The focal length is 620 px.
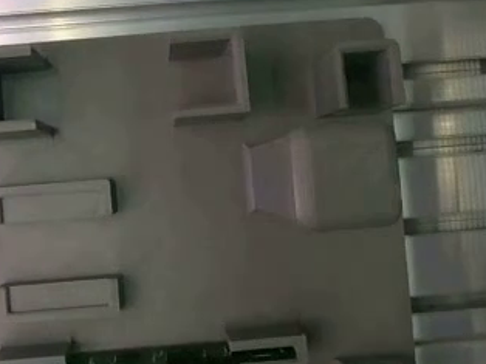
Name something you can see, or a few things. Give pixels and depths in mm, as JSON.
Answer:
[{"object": "grey holder plate", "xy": [166, 155], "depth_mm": 302}]

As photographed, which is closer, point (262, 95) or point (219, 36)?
point (219, 36)

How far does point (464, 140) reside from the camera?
1.085 feet

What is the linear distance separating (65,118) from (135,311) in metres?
0.101

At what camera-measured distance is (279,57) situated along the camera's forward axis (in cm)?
31.0

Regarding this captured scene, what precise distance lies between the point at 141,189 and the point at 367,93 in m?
0.118

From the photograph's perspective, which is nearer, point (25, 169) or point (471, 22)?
point (25, 169)

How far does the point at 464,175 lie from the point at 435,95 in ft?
0.144

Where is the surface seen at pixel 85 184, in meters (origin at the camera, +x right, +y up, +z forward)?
(-0.075, -0.001, 0.286)

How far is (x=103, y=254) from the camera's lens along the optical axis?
0.979ft

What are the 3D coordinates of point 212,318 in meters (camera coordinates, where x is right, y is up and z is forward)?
(-0.016, -0.067, 0.307)

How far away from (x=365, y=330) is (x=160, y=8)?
192mm

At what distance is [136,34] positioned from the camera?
30.0cm

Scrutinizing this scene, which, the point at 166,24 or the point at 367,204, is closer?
the point at 367,204

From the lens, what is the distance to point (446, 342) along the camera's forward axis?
332 mm

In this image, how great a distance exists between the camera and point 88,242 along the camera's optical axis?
0.297 meters

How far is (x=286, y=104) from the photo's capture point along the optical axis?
12.23 inches

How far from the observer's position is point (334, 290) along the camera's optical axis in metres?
0.317
